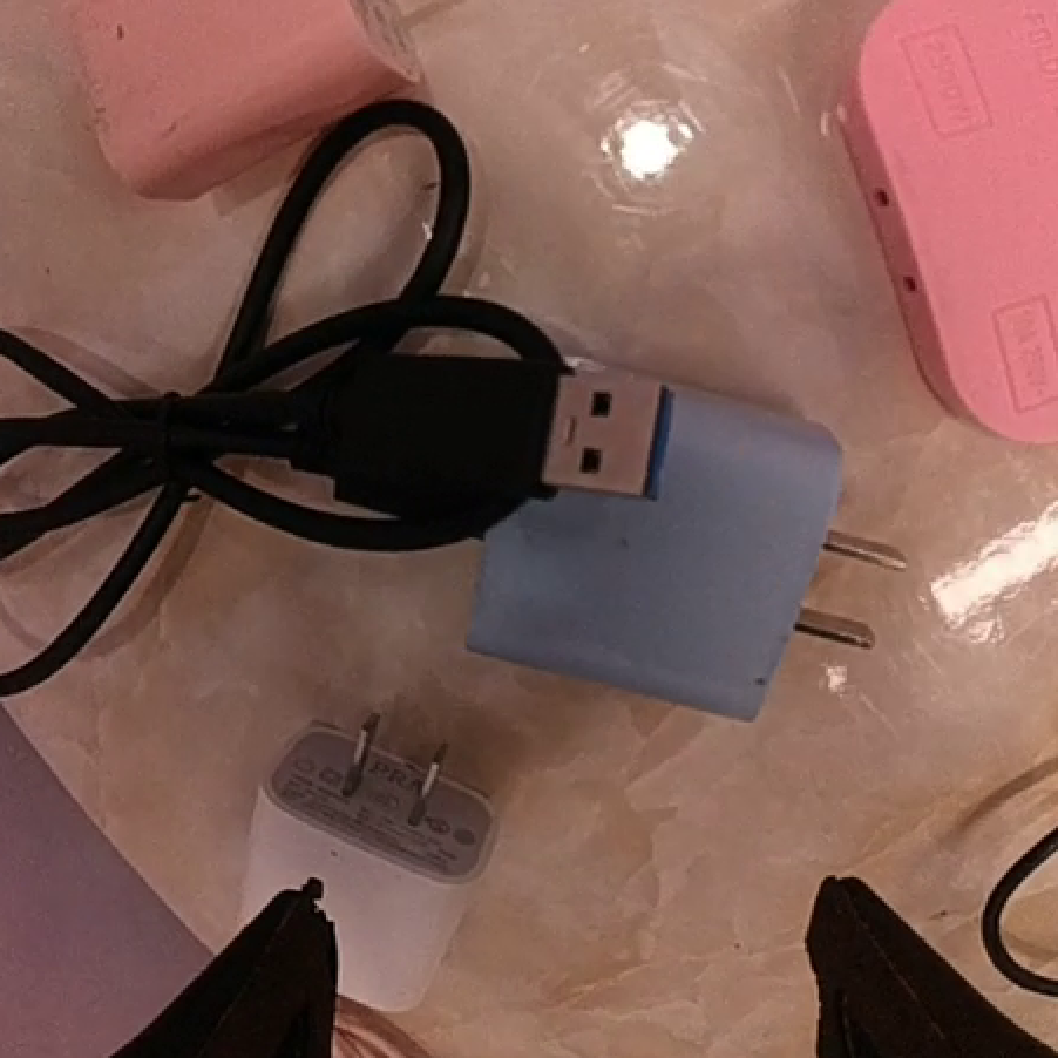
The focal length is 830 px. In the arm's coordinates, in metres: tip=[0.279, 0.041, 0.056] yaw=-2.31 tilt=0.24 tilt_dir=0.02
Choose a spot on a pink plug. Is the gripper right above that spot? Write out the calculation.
Pink plug: at (219, 57)
Going straight down, the gripper lands at: (615, 726)
Error right in the picture ≈ -0.048 m
Error up in the picture ≈ 0.109 m
Picture right, in the arm's axes = (cos(yaw), sin(yaw)) = (cos(-2.31), sin(-2.31)) = (-0.674, -0.739)
Picture up, in the arm's axes = (-sin(yaw), cos(yaw)) = (0.739, -0.674)
Move = error right × picture right + error up × picture up = -0.048 × (-0.674, -0.739) + 0.109 × (0.739, -0.674) = (0.113, -0.038) m
Target = tip + move = (0.279, 0.041) + (0.113, -0.038) = (0.392, 0.003) m
Distance to move = √(0.113² + (-0.038)²) = 0.119 m
Lined up (within 0.02 m)? 0.119 ≥ 0.02, so no
